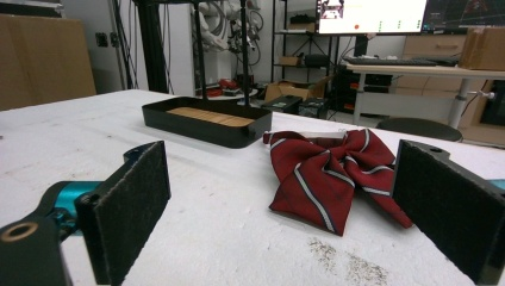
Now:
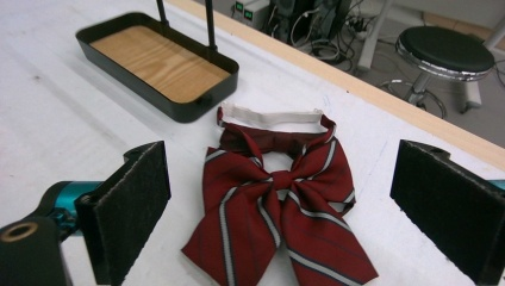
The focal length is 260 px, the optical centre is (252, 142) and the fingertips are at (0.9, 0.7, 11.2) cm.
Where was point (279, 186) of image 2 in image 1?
[336, 155]
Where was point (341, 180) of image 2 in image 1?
[383, 152]
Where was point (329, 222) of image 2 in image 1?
[387, 170]
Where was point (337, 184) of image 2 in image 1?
[381, 154]
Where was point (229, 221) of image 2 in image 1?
[306, 177]
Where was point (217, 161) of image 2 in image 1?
[280, 146]
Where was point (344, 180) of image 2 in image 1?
[385, 152]
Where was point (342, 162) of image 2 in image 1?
[378, 141]
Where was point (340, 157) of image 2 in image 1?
[375, 138]
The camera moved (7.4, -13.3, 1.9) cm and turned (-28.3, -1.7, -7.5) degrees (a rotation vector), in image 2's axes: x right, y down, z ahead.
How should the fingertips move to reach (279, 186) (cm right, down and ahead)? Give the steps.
Match in image 1: (336, 155)
Lens distortion: small
Without the rotation = (336, 155) rotated by (28.3, 1.7, 7.5) degrees = (360, 32)
Disparity in y = 32 - 186 = -154 px
Pixels from centre = 32 - 142 = -110 px
Depth = (focal length × move down - pixels from centre × move ahead) / disparity = (260 × (-13.3) - (-110) × 1.9) / (-154) = (-3458 - (-209)) / (-154) = -3249 / (-154) = 21.1 cm
Right of the camera = (x - centre x) × depth / focal length = (279 - 252) × 21.1 / 260 = 2.2 cm
Down from the camera = (y - centre y) × depth / focal length = (186 - 142) × 21.1 / 260 = 3.6 cm
Offset = (right, down, depth) - fingertips = (2.2, 3.6, 21.1) - (0.9, 0.7, 11.2) = (1.3, 2.9, 9.9) cm
Between the fingers? no
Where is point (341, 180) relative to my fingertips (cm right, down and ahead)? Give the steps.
Match in image 1: (383, 152)
Lens distortion: small
Without the rotation = (383, 152) rotated by (28.3, 1.7, 7.5) degrees = (412, 35)
Disparity in y = 35 - 180 = -145 px
Pixels from centre = 35 - 142 = -107 px
Depth = (focal length × move down - pixels from centre × move ahead) / disparity = (260 × (-13.3) - (-107) × 1.9) / (-145) = (-3458 - (-203.3)) / (-145) = -3254.7 / (-145) = 22.4 cm
Right of the camera = (x - centre x) × depth / focal length = (341 - 252) × 22.4 / 260 = 7.7 cm
Down from the camera = (y - centre y) × depth / focal length = (180 - 142) × 22.4 / 260 = 3.3 cm
Offset = (right, down, depth) - fingertips = (7.7, 3.3, 22.4) - (0.9, 0.7, 11.2) = (6.8, 2.6, 11.2) cm
Between the fingers? no
